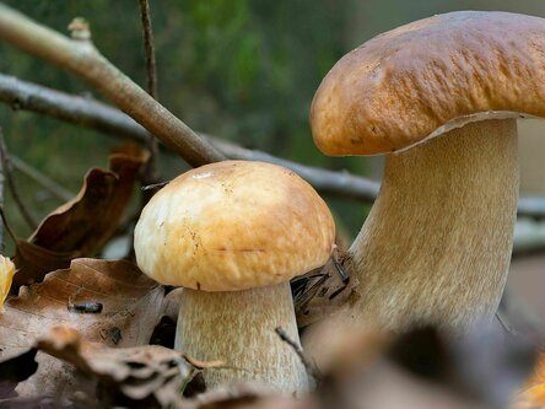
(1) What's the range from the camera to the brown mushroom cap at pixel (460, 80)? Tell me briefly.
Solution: 14.5 inches, roughly.
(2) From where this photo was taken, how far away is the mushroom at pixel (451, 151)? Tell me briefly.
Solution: Around 16.3 inches.
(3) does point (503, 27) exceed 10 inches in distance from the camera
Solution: Yes.
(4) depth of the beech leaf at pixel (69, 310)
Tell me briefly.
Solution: Estimated at 16.3 inches.
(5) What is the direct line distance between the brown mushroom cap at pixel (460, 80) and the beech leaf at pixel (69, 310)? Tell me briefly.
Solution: Straight line: 6.5 inches.
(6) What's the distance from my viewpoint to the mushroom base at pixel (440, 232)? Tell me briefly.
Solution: Maybe 16.5 inches.
